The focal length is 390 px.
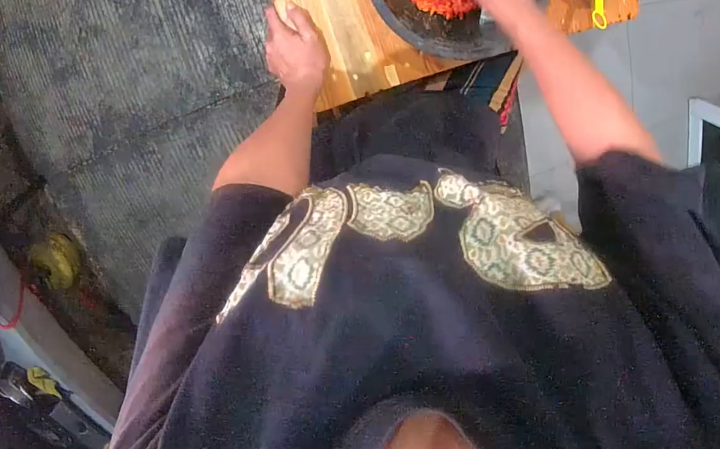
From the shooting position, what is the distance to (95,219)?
4.457 ft

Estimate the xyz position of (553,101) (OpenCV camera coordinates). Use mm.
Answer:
(171, -105, 302)

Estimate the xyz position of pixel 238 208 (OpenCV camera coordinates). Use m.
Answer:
(-0.086, -0.010, 0.269)

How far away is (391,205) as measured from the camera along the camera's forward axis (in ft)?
0.770

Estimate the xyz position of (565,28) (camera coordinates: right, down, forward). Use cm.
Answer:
(32.0, -29.7, 48.8)

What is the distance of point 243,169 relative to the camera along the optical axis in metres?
0.303

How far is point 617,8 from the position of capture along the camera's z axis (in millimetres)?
470

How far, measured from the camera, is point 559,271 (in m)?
0.176

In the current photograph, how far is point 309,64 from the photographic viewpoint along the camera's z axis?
0.463m

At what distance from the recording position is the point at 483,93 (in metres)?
0.560

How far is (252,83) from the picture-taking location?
119.0 cm

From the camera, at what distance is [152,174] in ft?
4.290
